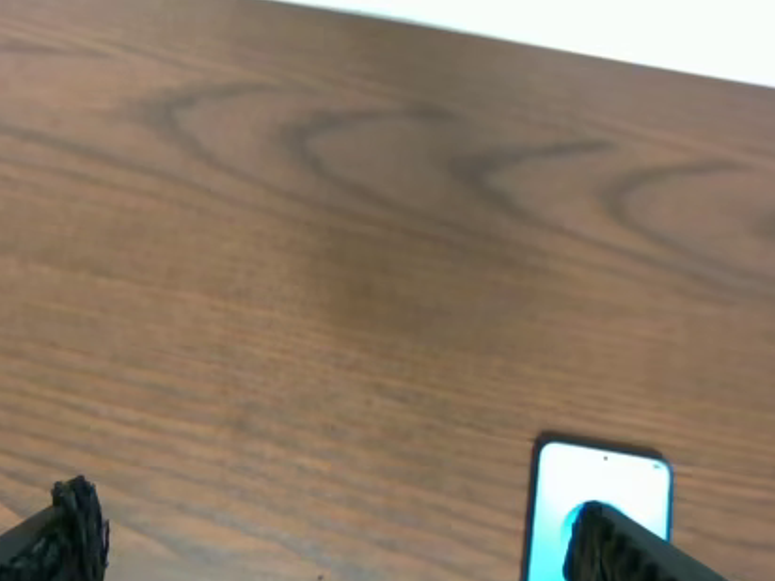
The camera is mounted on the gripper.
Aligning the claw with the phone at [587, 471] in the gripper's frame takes 13.7 cm right and 14.5 cm down.
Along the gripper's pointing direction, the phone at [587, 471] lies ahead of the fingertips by 19.1 cm.
